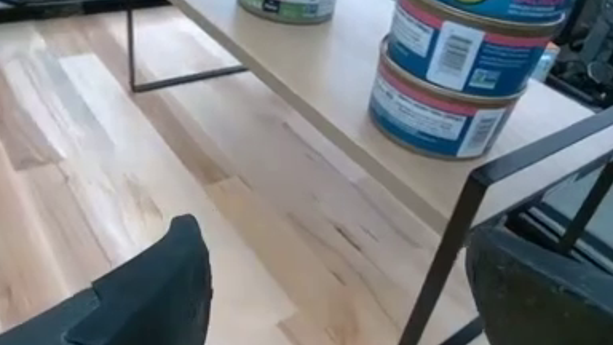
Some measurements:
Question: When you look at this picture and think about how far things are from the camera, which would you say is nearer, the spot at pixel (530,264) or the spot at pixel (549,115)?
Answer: the spot at pixel (530,264)

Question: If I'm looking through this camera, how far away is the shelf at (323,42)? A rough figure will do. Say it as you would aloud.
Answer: thirty-nine centimetres

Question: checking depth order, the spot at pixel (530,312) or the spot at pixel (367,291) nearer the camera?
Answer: the spot at pixel (530,312)

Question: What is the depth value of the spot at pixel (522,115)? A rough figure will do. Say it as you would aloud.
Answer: thirty-six centimetres

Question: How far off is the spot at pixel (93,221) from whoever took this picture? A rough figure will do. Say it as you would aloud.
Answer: forty-one centimetres

